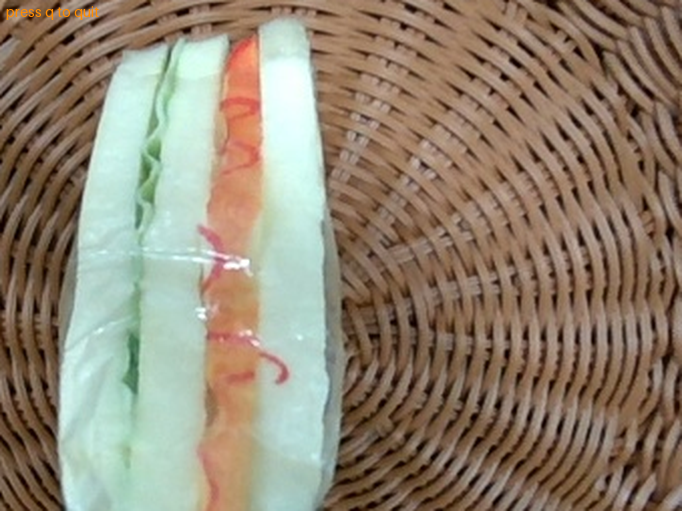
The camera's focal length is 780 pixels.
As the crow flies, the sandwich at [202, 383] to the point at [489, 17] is 12.4 centimetres.
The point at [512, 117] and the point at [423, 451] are 9.6 centimetres apart.
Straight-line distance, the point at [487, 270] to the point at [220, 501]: 11.3 centimetres.
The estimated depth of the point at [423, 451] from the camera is 22.6 centimetres.
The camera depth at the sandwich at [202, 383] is 13.6 centimetres.
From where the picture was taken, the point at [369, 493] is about 22.9 centimetres away.
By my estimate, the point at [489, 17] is 20.5 centimetres from the camera.
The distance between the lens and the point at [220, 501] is 12.9 centimetres.
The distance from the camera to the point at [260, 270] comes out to 14.5 centimetres.
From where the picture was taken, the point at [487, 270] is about 21.7 centimetres away.
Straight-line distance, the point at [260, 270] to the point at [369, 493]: 11.0 centimetres.
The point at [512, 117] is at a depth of 20.9 centimetres.
